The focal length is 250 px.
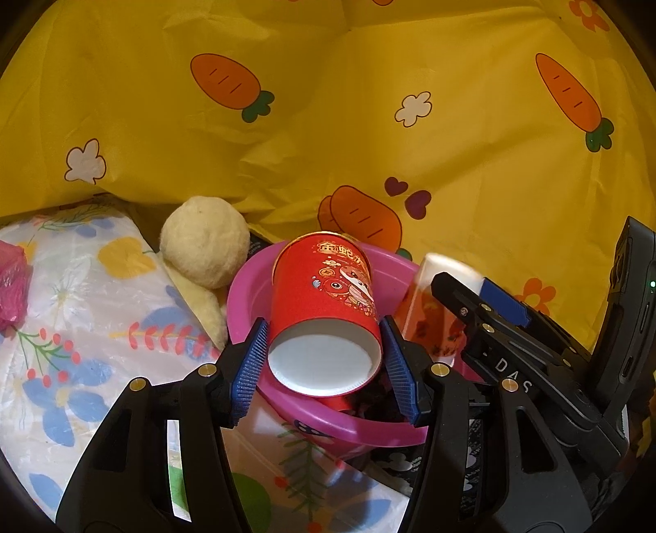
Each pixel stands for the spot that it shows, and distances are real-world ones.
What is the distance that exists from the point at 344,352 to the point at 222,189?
16.81 inches

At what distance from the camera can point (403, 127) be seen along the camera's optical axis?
32.7 centimetres

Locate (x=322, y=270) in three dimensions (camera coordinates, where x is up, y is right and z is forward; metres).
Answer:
(-0.005, -0.001, 0.123)

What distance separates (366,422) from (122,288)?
25.6 cm

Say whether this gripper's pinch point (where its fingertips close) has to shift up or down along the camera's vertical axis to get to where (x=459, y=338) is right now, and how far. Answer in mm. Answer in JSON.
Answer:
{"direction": "down", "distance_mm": 20}

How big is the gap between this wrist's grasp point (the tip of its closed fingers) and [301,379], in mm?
32

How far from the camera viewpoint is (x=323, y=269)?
0.123 meters

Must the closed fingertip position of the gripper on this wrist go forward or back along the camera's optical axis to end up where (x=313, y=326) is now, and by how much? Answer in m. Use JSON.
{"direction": "back", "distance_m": 0.033}

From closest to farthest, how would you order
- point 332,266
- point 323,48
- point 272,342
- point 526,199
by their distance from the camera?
1. point 272,342
2. point 332,266
3. point 526,199
4. point 323,48

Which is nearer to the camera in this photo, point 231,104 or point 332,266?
point 332,266

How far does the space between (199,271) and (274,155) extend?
0.266 metres

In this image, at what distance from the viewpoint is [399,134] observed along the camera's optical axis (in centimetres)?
33.2

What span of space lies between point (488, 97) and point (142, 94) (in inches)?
19.21

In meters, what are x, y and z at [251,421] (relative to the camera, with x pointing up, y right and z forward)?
(-0.122, -0.056, 0.156)

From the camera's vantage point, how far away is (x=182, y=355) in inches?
7.09

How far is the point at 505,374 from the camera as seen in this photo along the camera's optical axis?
0.262 ft

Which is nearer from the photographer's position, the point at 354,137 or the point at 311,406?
the point at 311,406

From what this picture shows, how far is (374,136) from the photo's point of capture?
0.360 meters

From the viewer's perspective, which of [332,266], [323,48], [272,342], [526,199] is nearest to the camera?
[272,342]

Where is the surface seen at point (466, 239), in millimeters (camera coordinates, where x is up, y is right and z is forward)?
(35, 221, 345)

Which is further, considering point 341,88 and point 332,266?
point 341,88

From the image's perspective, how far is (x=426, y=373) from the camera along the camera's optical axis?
7.2cm

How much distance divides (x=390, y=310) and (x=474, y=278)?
0.529 feet

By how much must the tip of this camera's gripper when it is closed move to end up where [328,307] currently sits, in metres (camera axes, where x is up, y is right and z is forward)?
(0.016, 0.002, -0.030)

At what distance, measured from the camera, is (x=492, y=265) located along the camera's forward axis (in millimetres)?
326

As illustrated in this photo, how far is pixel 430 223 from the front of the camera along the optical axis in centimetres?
37.4

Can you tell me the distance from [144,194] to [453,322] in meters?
0.413
